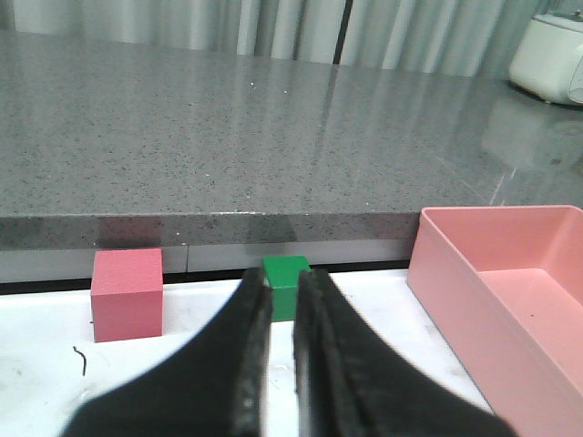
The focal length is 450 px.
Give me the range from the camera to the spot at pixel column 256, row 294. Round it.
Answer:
about 0.10 meters
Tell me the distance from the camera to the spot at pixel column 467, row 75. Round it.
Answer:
about 1.20 meters
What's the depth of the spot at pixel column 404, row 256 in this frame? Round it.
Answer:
about 0.57 meters
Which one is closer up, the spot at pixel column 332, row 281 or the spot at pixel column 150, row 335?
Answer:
the spot at pixel column 332, row 281
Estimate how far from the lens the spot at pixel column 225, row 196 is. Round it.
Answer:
about 0.48 meters
